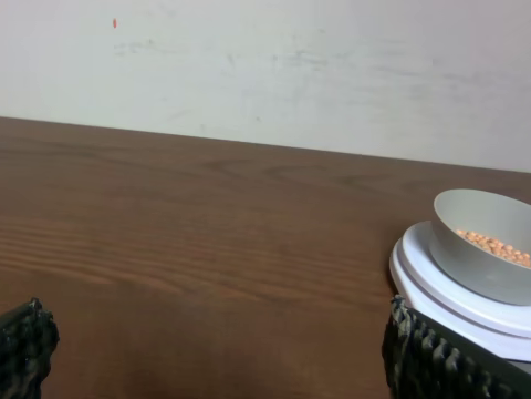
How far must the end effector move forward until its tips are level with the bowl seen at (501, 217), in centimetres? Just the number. 23.1
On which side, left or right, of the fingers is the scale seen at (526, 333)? right
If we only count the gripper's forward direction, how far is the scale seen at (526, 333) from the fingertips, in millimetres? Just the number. 131
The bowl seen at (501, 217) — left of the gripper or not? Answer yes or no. no
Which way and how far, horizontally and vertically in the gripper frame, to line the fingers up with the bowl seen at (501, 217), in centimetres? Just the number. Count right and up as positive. [26.9, -9.4]
